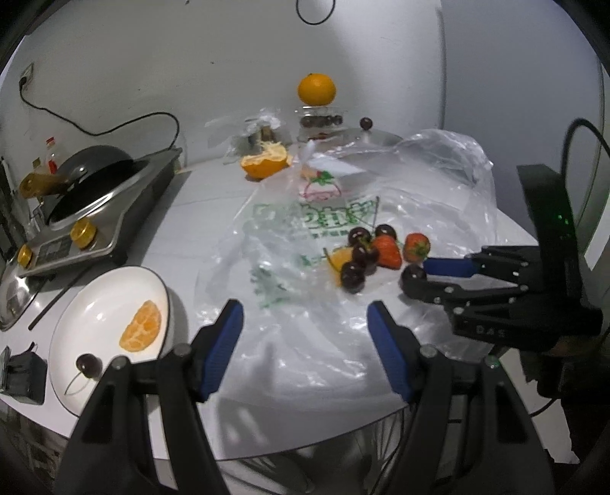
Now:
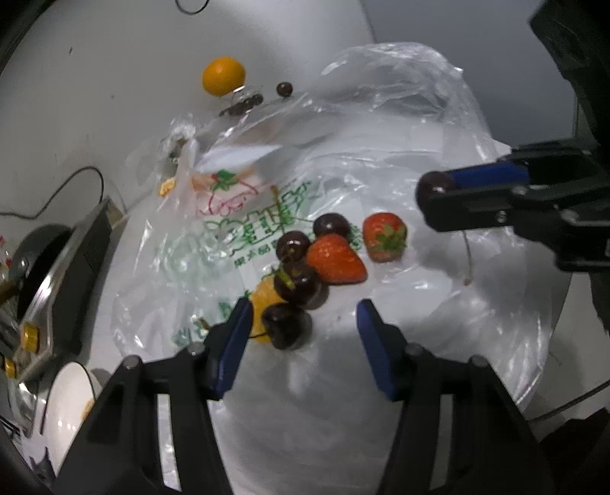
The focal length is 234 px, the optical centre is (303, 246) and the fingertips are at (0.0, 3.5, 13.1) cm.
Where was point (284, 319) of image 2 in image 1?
[357, 270]
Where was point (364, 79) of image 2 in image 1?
[433, 149]
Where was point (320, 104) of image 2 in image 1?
[403, 156]
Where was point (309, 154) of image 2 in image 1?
[381, 183]
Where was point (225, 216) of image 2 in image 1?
[308, 202]
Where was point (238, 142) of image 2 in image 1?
[342, 158]
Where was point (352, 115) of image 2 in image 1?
[417, 168]
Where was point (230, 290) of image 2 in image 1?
[308, 251]
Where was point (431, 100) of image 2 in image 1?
[468, 175]
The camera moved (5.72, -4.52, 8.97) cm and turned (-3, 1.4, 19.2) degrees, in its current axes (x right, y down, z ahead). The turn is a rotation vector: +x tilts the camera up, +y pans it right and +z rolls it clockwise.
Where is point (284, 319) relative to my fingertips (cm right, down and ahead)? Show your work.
Match in image 1: (357, 270)
Lens distortion: small
Corrected for the turn = (357, 270) rotated by (3, -1.4, -19.2) degrees = (354, 240)
Shift in y = 240 − 319 = -79 px
Pixels from centre = 240 − 246 = -6 px
Depth = (focal length × move down − pixels from centre × move ahead) ÷ shift = (234 × (-4.52) − (-6) × 8.97) ÷ (-79) = (-1057.68 − (-53.82)) ÷ (-79) = -1003.86 ÷ (-79) = 12.7 cm
Right of the camera = (x − centre x) × depth ÷ focal length = (284 − 303) × 12.7 ÷ 234 = -1.0 cm
Down from the camera = (y − centre y) × depth ÷ focal length = (319 − 246) × 12.7 ÷ 234 = 4.0 cm
Offset = (right, down, depth) − fingertips = (-1.0, 4.0, 12.7) − (0.0, 3.5, 13.1) = (-1.0, 0.5, -0.4) cm
Would closing now pinch that exact spot? yes
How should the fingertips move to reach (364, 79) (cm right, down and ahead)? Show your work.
Match in image 1: (433, 149)
Lens distortion: too large to triangulate
Depth ≈ 14.3 cm
Right of the camera ≈ 4.7 cm
Down from the camera ≈ -12.9 cm
Offset = (right, down, depth) − fingertips = (4.7, -12.9, 14.3) − (0.0, 3.5, 13.1) = (4.7, -16.4, 1.2) cm
Would closing now pinch that exact spot? no
